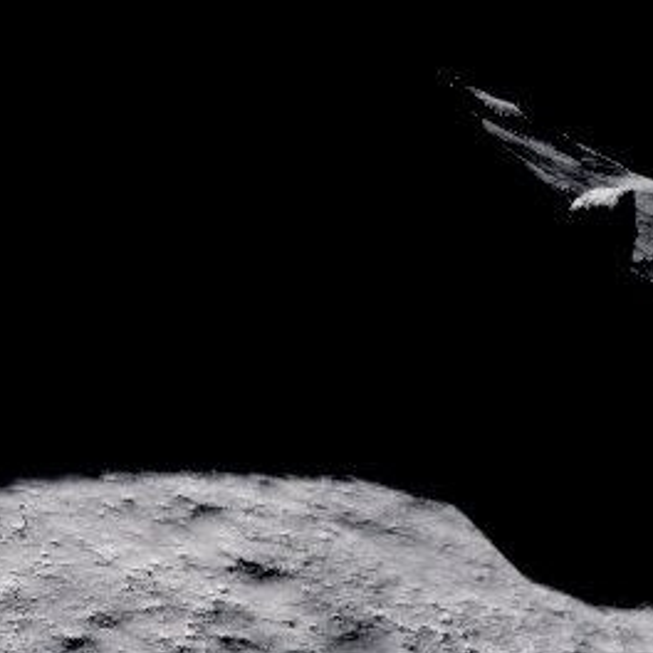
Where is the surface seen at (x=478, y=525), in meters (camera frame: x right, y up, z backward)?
(2.16, -2.93, -11.06)

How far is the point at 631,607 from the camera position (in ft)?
34.9

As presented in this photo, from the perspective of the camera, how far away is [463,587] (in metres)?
9.00

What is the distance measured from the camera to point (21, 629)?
5.38 m

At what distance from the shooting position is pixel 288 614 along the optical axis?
22.8 ft

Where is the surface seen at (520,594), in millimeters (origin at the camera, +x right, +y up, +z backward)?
(2407, -3394, -9474)

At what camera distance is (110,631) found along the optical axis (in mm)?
5728

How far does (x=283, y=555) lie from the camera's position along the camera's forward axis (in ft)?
26.0

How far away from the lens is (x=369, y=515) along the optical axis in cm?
980

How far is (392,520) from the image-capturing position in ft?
32.6

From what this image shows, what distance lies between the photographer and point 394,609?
783cm
